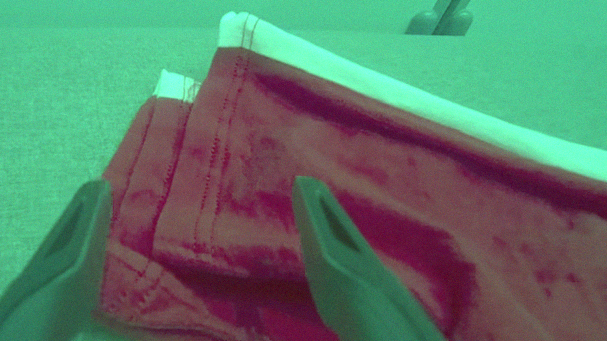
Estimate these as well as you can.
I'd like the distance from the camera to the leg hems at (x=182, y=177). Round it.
6 inches
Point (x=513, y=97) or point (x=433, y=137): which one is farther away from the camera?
point (x=513, y=97)
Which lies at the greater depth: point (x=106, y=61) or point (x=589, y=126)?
point (x=589, y=126)
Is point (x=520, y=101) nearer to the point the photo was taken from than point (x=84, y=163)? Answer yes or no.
no
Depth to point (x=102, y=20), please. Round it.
19 inches
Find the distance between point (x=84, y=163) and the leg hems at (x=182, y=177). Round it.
2 inches
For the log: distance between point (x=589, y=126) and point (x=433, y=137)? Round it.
7 inches
